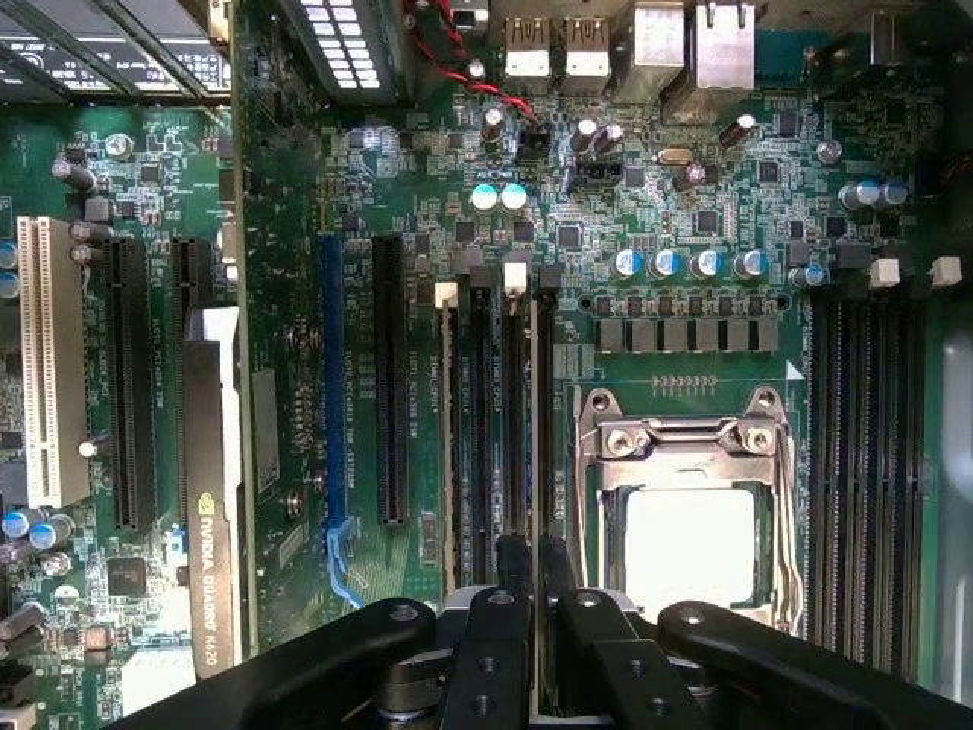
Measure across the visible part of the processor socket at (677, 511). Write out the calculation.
True span ≈ 7.4 cm
Endpoints: (572, 512), (794, 510)
Apparent span = sqrt((794 - 572)^2 + (512 - 510)^2) = 222 px
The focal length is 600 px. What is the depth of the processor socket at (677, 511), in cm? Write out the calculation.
Depth = focal length * true span / apparent span = 600 * 7.4 / 222 = 20.0 cm
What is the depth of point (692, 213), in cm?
19.6
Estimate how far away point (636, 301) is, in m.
0.195
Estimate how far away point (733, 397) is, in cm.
19.8
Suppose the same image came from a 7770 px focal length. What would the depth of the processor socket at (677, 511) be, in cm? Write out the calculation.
Depth = focal length * true span / apparent span = 7770 * 7.4 / 222 = 259.0 cm
